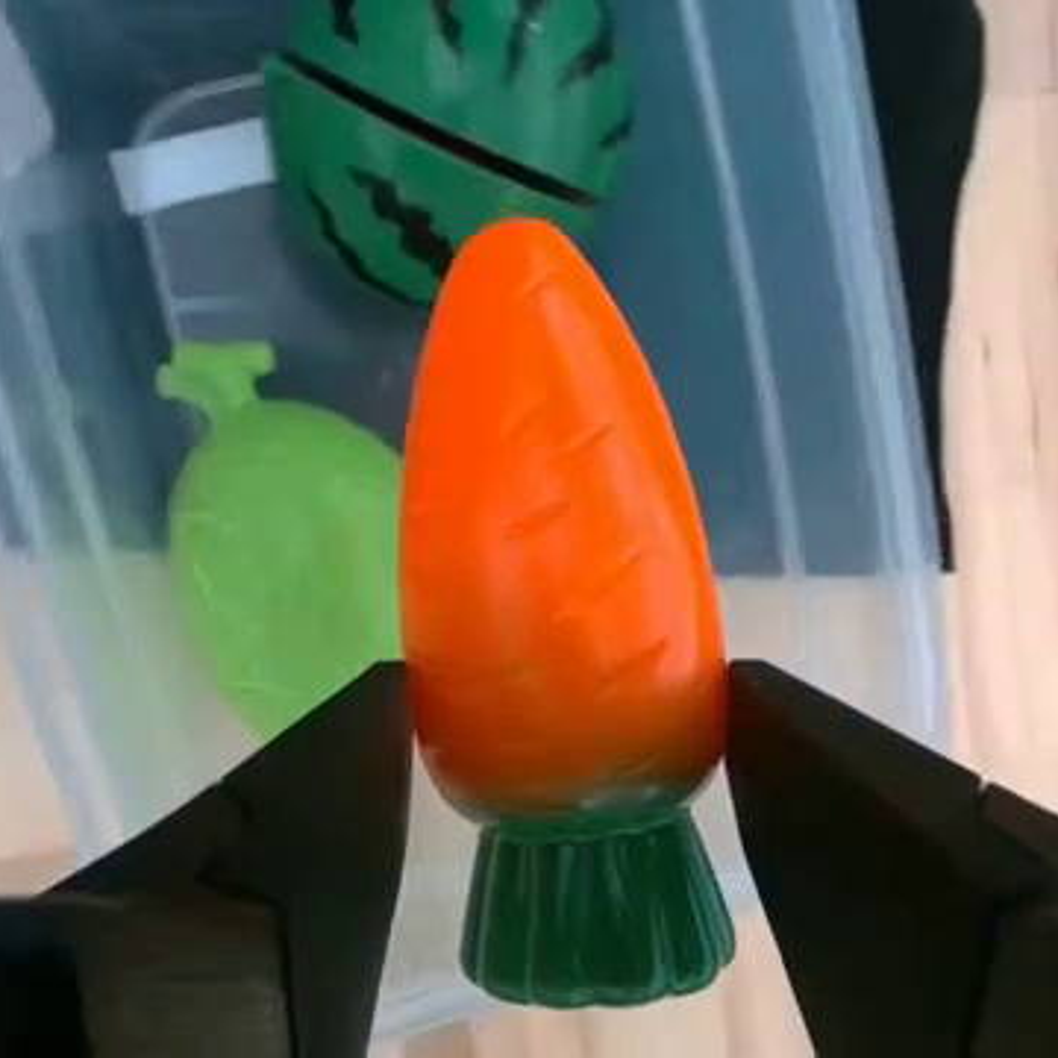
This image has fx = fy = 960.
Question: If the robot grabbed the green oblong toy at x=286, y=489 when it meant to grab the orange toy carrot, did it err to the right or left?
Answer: Left.

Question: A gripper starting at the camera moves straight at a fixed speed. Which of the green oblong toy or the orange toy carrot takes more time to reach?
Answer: The green oblong toy.

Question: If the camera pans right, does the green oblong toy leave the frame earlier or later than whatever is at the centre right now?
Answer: Earlier.

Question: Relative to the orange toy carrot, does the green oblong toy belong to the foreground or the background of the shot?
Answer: The background.

